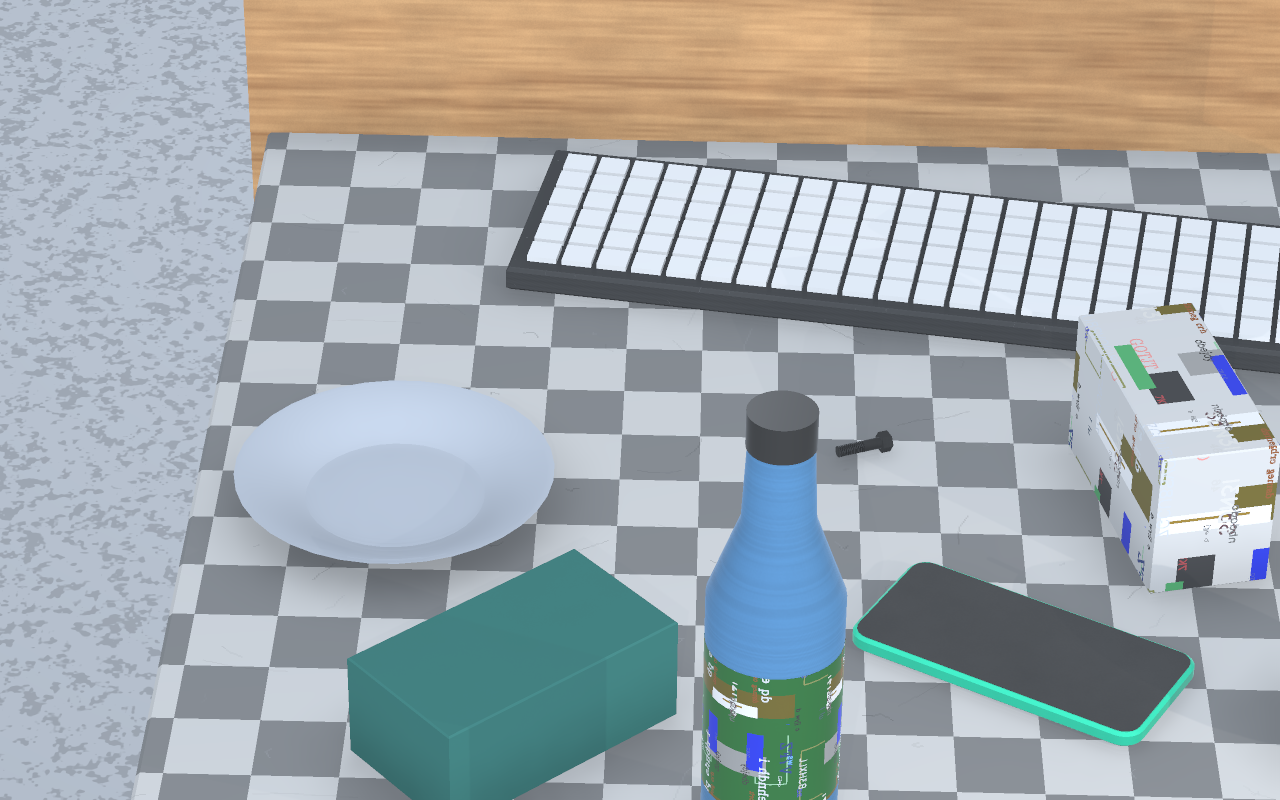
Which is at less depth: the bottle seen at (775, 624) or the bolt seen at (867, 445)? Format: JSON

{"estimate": "bottle"}

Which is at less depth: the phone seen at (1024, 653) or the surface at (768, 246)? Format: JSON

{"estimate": "phone seen at (1024, 653)"}

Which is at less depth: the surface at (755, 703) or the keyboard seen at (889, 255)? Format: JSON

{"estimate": "surface at (755, 703)"}

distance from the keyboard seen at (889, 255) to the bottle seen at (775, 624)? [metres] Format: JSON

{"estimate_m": 0.52}

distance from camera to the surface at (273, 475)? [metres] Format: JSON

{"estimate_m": 1.97}

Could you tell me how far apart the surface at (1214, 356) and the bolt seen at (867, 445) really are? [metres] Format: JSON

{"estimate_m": 0.18}

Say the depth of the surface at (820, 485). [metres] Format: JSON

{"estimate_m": 1.99}

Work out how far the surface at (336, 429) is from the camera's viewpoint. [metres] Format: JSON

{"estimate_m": 2.01}

